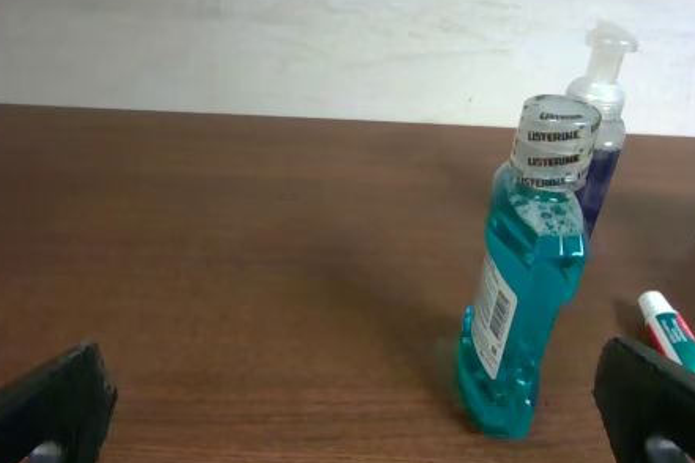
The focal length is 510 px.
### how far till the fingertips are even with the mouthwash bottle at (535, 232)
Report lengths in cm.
10.5 cm.

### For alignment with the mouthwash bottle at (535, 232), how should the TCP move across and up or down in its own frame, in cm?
Right 7.1 cm, down 3.4 cm.

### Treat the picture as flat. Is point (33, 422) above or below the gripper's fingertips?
Below.

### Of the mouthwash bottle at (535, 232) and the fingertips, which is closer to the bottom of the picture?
The fingertips.

